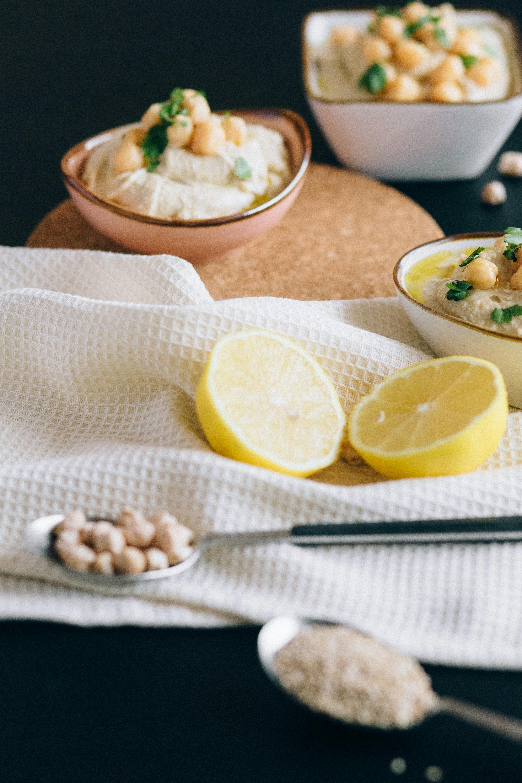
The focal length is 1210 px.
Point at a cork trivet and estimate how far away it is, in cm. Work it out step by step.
Position in the image: (299, 245)
Endpoints: (30, 245), (440, 236)
Apparent span = √((440 - 30)² + (245 - 236)²) = 410 px
Real span ≈ 20.4 cm
Distance = focal length × real span / apparent span = 1210 × 20.4 / 410 = 60.2 cm
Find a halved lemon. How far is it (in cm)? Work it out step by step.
Position in the image: (431, 419)
Endpoints: (351, 444), (506, 394)
Apparent span = √((506 - 351)² + (444 - 394)²) = 163 px
Real span ≈ 5.9 cm
Distance = focal length × real span / apparent span = 1210 × 5.9 / 163 = 43.8 cm
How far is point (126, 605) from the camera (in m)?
0.412
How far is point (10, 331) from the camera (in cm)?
49.3
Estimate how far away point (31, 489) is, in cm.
43.6
